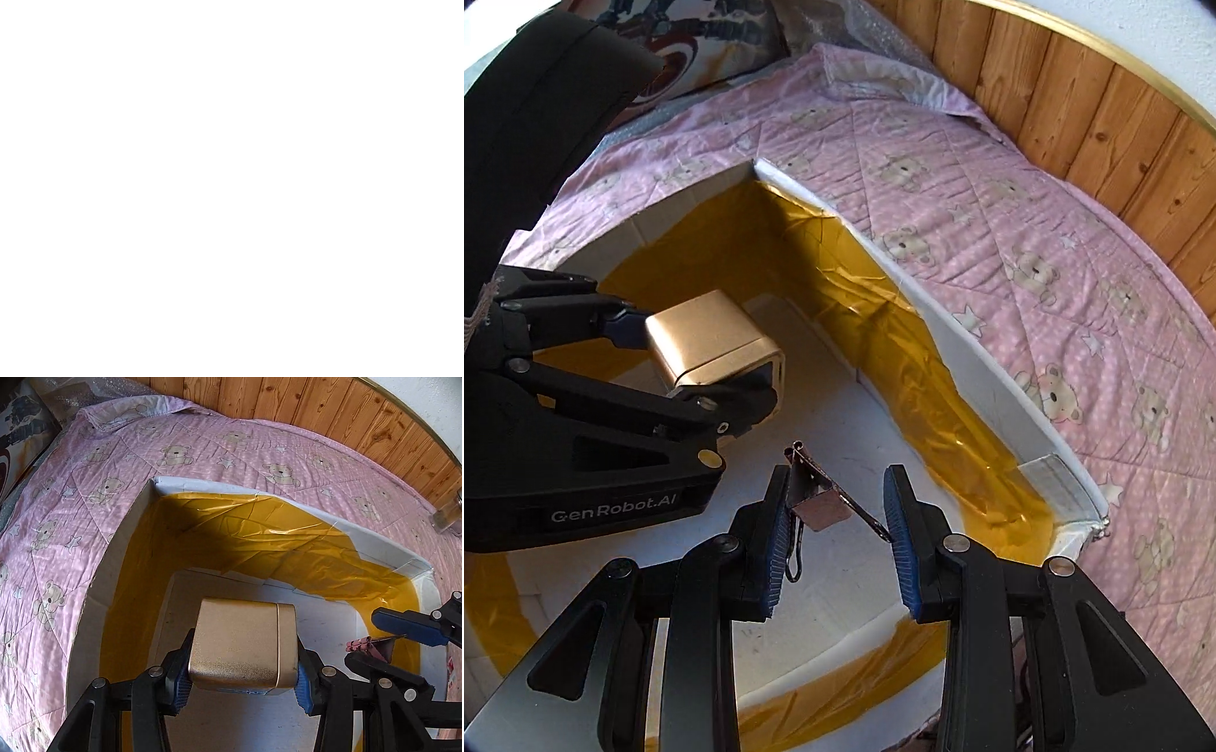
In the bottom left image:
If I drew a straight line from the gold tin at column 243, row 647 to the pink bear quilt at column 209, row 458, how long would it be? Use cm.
About 30.4 centimetres

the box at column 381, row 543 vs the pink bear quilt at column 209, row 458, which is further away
The pink bear quilt

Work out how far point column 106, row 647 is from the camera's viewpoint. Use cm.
About 9.0 centimetres

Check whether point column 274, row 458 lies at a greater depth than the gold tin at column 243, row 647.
Yep

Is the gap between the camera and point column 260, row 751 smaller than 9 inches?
Yep

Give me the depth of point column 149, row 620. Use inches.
About 6.0 inches

